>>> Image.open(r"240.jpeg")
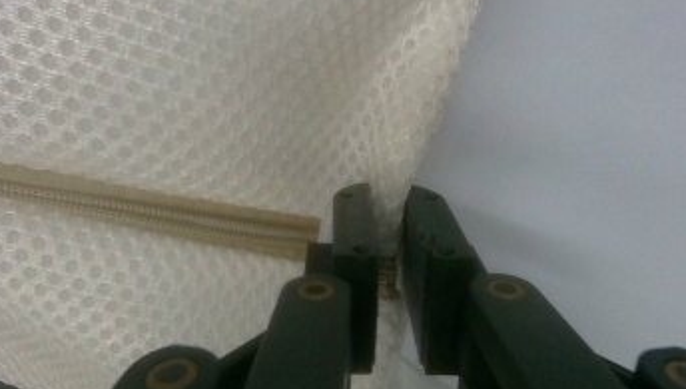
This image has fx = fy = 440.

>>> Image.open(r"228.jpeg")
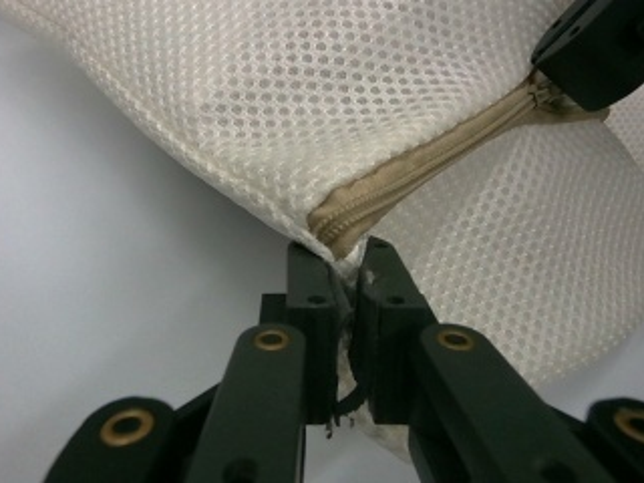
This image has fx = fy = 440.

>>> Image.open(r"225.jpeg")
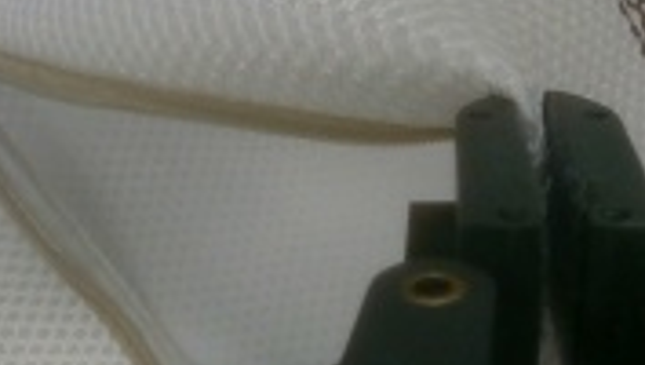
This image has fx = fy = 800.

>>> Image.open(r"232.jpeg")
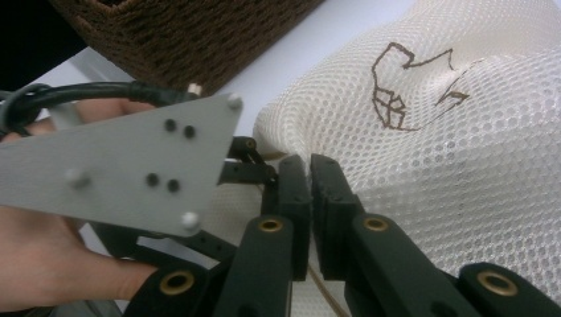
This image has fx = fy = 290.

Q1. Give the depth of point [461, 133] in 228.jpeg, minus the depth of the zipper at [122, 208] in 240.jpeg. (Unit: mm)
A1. 25 millimeters.

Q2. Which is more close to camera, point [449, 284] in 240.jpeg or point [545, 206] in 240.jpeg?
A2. Point [449, 284] in 240.jpeg.

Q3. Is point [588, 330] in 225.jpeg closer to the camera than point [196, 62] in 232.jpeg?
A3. Yes.

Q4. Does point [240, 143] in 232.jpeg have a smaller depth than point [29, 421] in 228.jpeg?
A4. No.

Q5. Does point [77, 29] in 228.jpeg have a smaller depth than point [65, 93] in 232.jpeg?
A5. No.

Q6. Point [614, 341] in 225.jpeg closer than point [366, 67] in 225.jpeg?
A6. Yes.

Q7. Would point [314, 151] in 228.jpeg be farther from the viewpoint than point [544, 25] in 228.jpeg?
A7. No.

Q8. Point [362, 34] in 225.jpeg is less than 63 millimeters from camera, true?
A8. No.

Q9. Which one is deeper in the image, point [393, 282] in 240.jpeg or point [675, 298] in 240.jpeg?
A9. Point [675, 298] in 240.jpeg.

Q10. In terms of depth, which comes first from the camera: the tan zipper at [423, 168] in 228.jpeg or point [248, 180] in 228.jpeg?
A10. Point [248, 180] in 228.jpeg.

